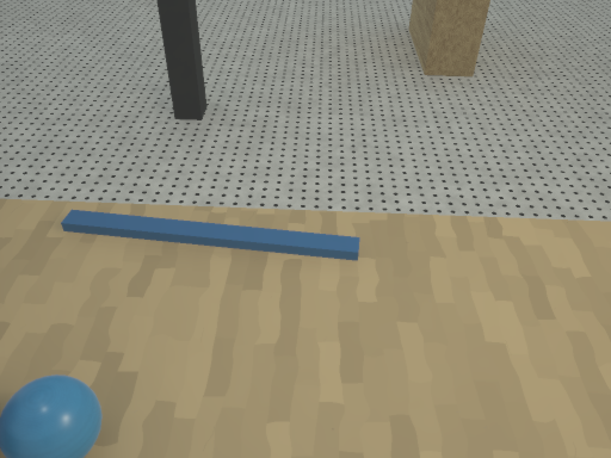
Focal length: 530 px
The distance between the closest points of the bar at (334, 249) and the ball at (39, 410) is 134 millimeters.
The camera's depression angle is 39°.
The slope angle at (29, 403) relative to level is 11°.
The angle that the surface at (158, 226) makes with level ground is 1°.
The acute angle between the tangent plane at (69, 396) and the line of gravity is 55°.
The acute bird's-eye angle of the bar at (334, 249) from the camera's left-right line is 7°.
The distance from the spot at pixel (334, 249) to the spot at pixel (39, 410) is 200 millimeters.
